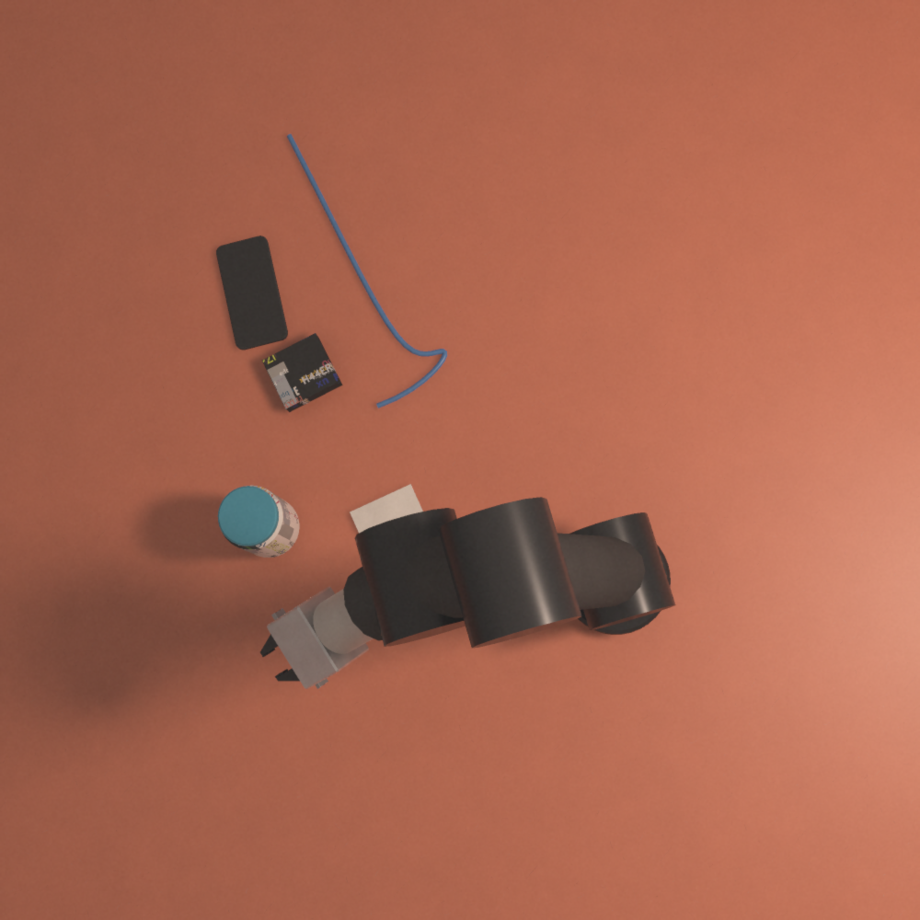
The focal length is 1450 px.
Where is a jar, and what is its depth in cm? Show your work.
Location: (258, 521)
Opposite edges: (244, 549), (272, 493)
Span in pixels = √((272 - 244)² + (549 - 493)²) = 63 px
Real span ≈ 7.3 cm
Distance from the camera = focal length · real span / span in pixels = 1450 · 7.3 / 63 = 168.0 cm
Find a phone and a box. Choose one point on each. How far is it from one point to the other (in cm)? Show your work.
Phone: at (251, 293), depth ≈ 187.5 cm
Box: at (302, 373), depth ≈ 183.5 cm
Difference in the image plane ≈ 12.6 cm
Depth difference = 187.5 - 183.5 = 4.0 cm
Total distance = √(difference in the image plane² + depth difference²) = √(12.6² + 4.0²) = 13.2 cm
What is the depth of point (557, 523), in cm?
180.4
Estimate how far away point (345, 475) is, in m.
1.836
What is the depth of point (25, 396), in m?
1.886
